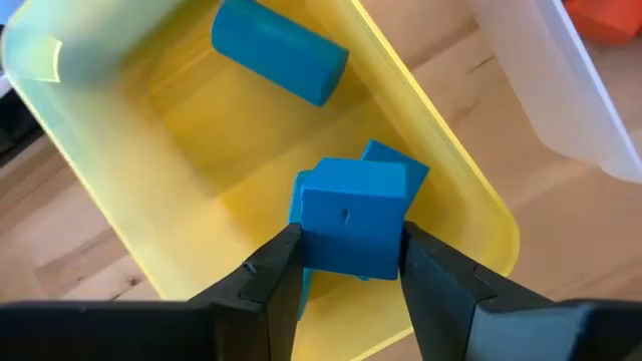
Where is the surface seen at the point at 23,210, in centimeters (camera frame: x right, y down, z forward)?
(-19.1, 1.7, 20.5)

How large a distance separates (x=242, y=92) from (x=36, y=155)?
0.141m

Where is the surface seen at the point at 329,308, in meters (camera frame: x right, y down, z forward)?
(0.003, 0.069, 0.179)

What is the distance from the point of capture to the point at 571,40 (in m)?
0.095

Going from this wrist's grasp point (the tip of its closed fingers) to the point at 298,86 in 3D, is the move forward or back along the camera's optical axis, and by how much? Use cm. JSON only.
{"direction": "forward", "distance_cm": 4.3}

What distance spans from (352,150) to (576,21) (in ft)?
0.381

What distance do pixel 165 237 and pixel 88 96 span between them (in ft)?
0.258

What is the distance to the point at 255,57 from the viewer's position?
15.2 cm

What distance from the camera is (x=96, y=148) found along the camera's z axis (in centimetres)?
14.0

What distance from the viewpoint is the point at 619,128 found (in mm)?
95

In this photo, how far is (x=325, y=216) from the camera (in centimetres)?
9.4

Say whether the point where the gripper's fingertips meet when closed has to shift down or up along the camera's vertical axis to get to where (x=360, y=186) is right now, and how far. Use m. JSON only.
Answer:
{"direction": "up", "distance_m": 0.018}

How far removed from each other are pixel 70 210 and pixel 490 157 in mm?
246

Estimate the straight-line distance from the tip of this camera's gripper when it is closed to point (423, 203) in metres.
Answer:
0.074

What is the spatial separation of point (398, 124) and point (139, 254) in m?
0.131

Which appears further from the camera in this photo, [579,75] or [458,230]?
[458,230]

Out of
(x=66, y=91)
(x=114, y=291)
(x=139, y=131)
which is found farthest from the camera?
(x=114, y=291)

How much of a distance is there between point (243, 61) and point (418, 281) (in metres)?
0.128

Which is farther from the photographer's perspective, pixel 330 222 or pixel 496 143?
pixel 496 143

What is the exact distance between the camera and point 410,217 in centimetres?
17.2

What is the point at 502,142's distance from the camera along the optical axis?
161 mm

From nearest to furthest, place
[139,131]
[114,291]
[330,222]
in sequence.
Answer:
[330,222], [139,131], [114,291]

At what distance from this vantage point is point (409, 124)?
164 millimetres

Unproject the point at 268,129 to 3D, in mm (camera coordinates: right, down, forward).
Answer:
(-30, -29, 177)

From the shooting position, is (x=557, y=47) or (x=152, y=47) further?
(x=152, y=47)

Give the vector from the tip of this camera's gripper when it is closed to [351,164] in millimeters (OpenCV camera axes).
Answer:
(0, -25, 3)

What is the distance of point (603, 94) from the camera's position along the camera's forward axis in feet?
0.310
